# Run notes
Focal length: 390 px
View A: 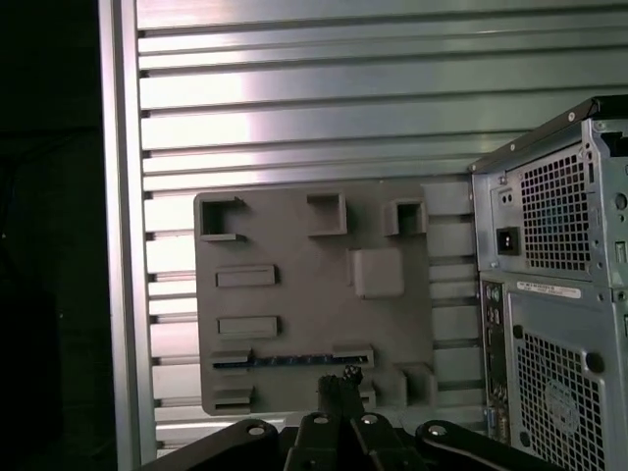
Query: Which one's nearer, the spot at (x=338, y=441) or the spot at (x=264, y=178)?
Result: The spot at (x=338, y=441)
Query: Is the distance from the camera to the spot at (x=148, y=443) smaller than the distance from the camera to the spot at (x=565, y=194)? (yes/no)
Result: No
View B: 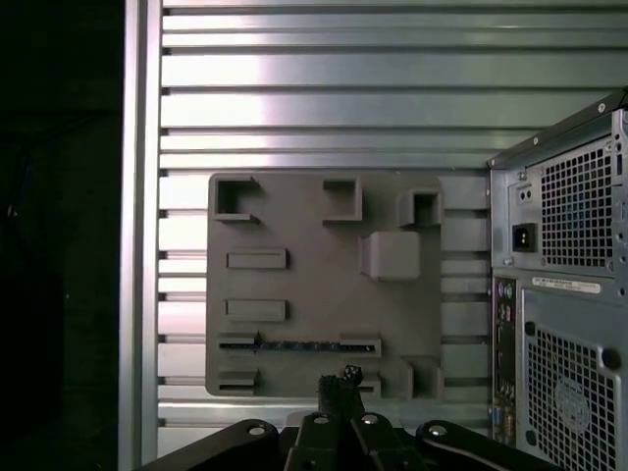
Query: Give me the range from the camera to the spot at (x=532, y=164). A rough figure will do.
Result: Around 31 cm
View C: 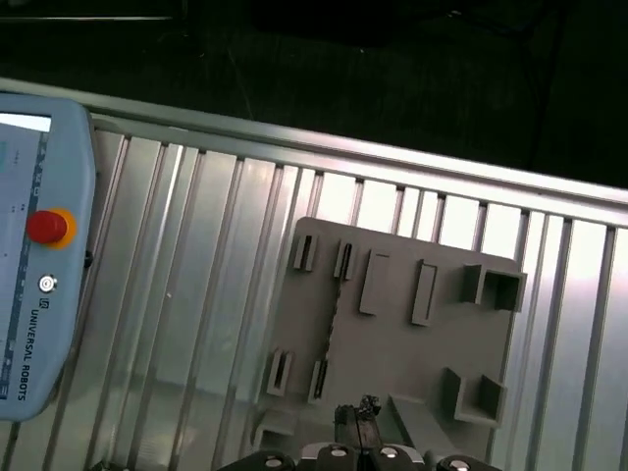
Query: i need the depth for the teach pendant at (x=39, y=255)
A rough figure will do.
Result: Around 34 cm
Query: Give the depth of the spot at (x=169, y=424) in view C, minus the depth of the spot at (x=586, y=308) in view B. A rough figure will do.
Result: 13 cm
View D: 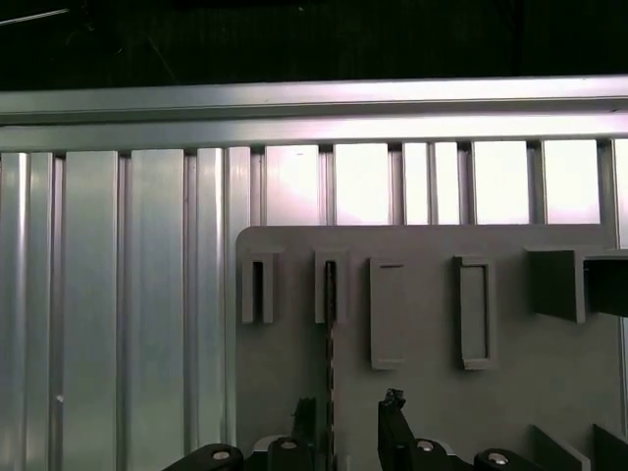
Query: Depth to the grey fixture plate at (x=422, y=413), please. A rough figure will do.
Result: Around 21 cm
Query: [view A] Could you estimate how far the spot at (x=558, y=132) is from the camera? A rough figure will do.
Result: Around 23 cm
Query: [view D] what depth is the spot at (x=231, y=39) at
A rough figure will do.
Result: Around 103 cm
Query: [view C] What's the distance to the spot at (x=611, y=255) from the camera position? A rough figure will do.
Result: Around 36 cm
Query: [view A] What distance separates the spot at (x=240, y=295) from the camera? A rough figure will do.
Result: Around 36 cm
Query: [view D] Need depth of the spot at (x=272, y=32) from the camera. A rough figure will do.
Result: Around 103 cm
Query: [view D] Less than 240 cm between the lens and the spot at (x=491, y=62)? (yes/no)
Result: Yes
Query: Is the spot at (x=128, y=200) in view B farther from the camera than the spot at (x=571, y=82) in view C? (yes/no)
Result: No
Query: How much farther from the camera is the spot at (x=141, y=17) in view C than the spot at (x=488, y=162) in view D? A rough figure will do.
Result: 102 cm
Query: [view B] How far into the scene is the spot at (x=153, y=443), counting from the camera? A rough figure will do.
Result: Around 36 cm
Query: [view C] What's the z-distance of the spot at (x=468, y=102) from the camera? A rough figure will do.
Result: Around 118 cm
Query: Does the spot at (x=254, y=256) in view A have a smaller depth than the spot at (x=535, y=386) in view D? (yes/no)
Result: No
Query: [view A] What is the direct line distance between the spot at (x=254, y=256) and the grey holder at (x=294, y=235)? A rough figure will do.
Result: Around 4 cm
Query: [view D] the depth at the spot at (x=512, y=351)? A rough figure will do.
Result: Around 21 cm
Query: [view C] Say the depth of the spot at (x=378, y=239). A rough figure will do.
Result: Around 36 cm
